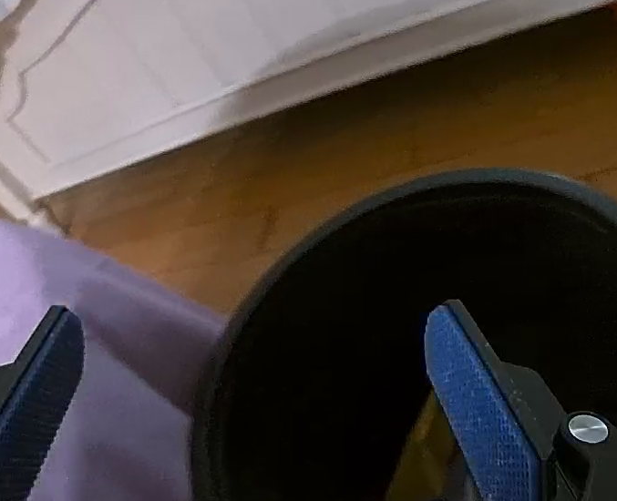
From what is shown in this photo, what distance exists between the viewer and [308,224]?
1.08 metres

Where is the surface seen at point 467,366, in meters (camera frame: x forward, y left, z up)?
(0.101, -0.030, -0.022)

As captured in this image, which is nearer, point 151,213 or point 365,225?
point 365,225

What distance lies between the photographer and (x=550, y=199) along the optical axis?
0.31 metres

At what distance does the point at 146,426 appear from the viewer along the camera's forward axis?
0.899ft

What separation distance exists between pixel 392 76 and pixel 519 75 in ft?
1.03

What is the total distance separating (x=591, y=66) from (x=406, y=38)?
1.252 feet

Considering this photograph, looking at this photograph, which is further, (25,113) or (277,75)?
(25,113)

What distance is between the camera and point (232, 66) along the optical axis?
103.5cm

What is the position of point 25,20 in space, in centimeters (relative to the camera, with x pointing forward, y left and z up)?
(94.6, 55.7, 44.6)

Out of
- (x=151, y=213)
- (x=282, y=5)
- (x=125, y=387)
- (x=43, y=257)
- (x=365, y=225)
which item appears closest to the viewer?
(x=125, y=387)

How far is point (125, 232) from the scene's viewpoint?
137.5cm

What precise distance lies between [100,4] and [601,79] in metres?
0.96

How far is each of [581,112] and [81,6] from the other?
951 millimetres

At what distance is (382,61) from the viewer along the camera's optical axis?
98.6 cm

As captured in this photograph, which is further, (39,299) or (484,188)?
(484,188)

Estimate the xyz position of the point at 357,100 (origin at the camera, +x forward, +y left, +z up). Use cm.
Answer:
(125.3, -11.6, 33.8)

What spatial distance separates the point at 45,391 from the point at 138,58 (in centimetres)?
105.3

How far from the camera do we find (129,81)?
1.08 meters

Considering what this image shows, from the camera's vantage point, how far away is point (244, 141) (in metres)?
1.37

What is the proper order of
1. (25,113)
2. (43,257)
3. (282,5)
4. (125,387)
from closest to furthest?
1. (125,387)
2. (43,257)
3. (282,5)
4. (25,113)

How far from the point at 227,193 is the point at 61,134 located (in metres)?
0.42

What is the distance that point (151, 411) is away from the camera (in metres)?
0.29
